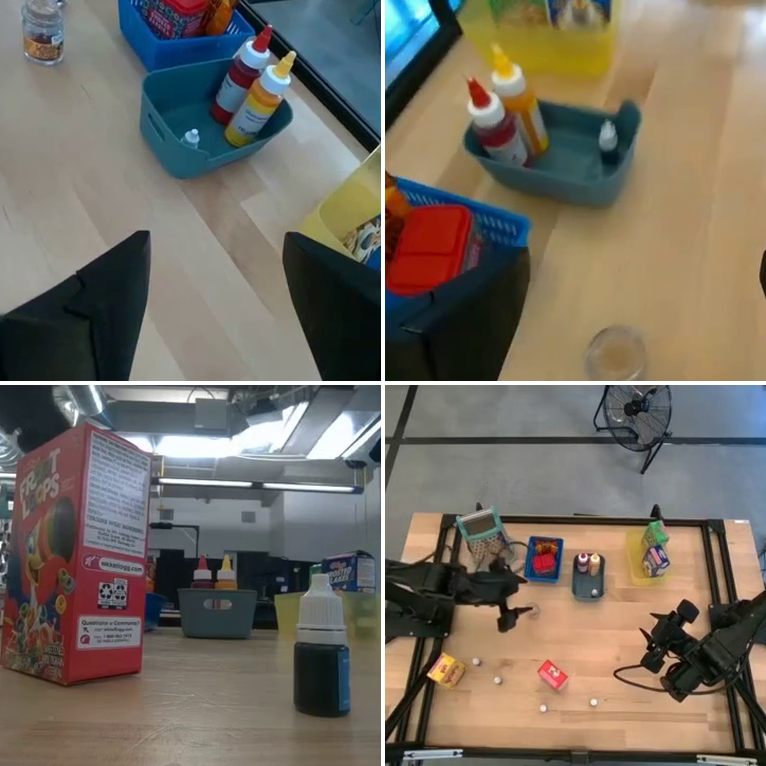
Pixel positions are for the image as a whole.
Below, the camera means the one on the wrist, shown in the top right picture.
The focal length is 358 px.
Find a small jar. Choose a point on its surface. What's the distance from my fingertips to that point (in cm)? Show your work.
Where the fingertips would meet: pixel (643, 263), depth ≈ 11.0 cm
Small jar: pixel (615, 356), depth ≈ 27.9 cm
Ahead = object depth - fingertip depth = 27.9 - 11.0 = 16.9 cm
Right of the fingertips ≈ -0.6 cm
Down from the fingertips ≈ 10.2 cm
Total distance = sqrt(ahead^2 + right^2 + down^2) = sqrt(16.9^2 + (-0.6)^2 + 10.2^2) = 19.7 cm
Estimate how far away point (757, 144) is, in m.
0.379
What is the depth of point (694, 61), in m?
0.454
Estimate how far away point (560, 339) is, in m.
0.288
